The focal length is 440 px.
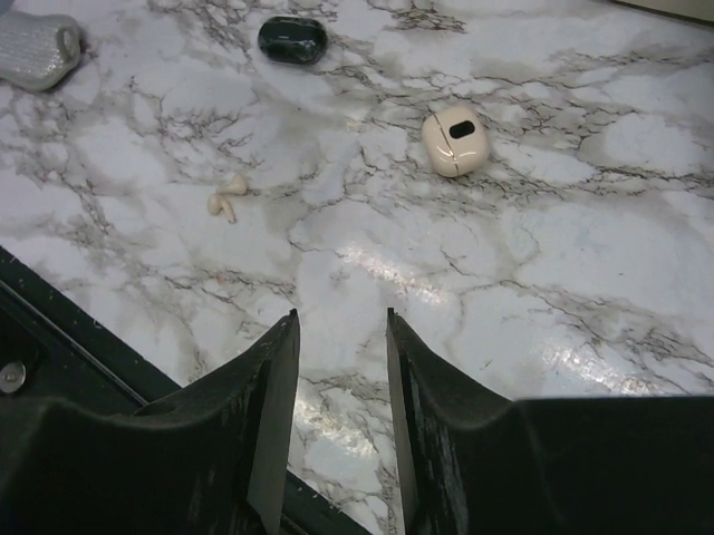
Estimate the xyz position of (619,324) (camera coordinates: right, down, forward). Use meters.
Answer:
(0.172, 0.036, 0.287)

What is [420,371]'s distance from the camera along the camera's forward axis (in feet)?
0.311

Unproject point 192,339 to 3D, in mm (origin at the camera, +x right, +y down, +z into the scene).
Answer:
(-140, 58, 365)

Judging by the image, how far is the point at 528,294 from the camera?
0.306m

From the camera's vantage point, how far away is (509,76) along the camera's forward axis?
34.9cm

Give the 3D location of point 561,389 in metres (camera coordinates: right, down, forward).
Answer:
(0.133, 0.079, 0.286)

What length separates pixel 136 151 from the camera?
430 millimetres

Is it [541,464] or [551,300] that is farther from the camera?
[551,300]

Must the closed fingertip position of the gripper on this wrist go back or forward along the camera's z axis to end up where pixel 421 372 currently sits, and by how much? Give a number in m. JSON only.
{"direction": "back", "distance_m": 0.055}

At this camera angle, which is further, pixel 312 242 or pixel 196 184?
pixel 196 184

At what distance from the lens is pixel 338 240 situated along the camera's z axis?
1.155 ft

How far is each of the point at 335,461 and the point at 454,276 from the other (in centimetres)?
15.9

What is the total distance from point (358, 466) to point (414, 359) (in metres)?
0.236

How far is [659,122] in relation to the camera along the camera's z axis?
31.1 centimetres

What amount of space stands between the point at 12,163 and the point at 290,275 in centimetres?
36.4

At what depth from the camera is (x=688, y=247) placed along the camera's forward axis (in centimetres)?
28.7

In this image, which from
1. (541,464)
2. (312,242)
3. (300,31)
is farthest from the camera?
(300,31)

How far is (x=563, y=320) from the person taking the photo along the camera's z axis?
29.6 cm

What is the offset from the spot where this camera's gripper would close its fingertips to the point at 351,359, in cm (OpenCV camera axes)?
(0.0, 4.7, 17.8)

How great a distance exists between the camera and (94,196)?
1.411 feet

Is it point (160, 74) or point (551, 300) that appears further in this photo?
point (160, 74)

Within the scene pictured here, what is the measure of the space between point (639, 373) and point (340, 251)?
223 mm

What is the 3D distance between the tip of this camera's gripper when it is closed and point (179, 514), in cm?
9.3

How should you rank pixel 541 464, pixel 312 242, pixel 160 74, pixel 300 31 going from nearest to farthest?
pixel 541 464, pixel 312 242, pixel 300 31, pixel 160 74

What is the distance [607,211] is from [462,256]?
0.345 feet

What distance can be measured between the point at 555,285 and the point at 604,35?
204mm

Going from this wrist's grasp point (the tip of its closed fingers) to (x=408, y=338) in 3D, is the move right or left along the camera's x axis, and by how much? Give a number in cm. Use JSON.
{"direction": "right", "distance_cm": 2.0}
